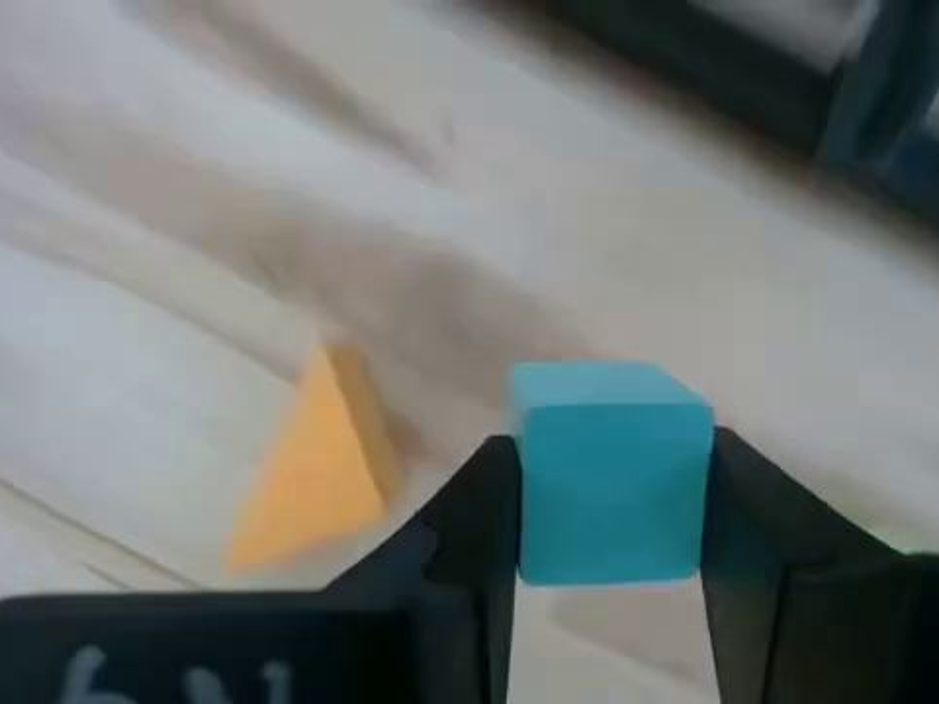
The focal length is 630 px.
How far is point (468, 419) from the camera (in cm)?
16.7
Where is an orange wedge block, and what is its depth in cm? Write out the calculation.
Pixel: (312, 470)
Edge pixels: (271, 446), (392, 501)
Apparent size = √((392 - 271)² + (501 - 446)²) = 133 px
Real size ≈ 2.9 cm
Depth = focal length × real size / apparent size = 630 × 2.9 / 133 = 13.7 cm
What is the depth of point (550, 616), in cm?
16.8
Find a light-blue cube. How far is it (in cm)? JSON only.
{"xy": [611, 497], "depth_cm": 9.2}
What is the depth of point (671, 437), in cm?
9.2
